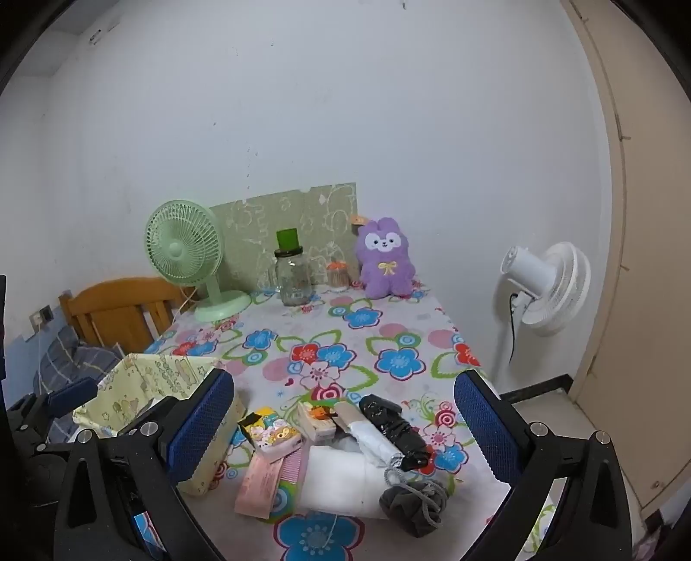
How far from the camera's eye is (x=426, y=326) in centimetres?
49.9

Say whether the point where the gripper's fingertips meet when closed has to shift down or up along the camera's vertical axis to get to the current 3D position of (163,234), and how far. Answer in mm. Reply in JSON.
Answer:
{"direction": "up", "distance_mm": 179}

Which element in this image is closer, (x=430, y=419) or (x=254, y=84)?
(x=430, y=419)

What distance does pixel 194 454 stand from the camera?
0.230 feet

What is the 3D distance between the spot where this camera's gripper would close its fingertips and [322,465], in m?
0.15

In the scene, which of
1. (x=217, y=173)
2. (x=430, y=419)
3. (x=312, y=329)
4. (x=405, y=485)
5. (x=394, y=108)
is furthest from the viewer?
(x=217, y=173)

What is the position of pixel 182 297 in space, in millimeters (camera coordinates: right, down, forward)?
(-532, 4, 769)

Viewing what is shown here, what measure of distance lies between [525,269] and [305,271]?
0.58 meters

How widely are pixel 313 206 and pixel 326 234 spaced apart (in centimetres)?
9.1

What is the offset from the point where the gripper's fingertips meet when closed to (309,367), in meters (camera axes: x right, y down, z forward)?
(-0.056, 0.081, 0.295)

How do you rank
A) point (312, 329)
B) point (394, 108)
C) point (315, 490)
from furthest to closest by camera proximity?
point (394, 108)
point (312, 329)
point (315, 490)

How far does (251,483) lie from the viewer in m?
0.22

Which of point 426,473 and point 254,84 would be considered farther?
point 254,84

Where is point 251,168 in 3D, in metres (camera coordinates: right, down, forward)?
(-0.261, -0.363, 0.662)

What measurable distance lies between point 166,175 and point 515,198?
3.674ft

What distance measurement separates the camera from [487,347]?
2.899 ft

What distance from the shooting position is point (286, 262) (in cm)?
62.7

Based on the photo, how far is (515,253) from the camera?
1.979 ft

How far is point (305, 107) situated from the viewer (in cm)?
59.5

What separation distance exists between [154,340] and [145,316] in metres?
0.11

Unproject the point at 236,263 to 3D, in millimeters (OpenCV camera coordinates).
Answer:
(-328, -100, 771)

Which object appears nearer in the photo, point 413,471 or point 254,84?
point 413,471

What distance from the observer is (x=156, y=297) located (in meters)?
0.77

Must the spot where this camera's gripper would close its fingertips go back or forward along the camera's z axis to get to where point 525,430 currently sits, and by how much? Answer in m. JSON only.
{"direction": "back", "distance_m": 0.069}

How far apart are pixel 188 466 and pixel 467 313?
35.40 inches

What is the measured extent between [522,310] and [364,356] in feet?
1.76

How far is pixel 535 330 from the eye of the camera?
1.966ft
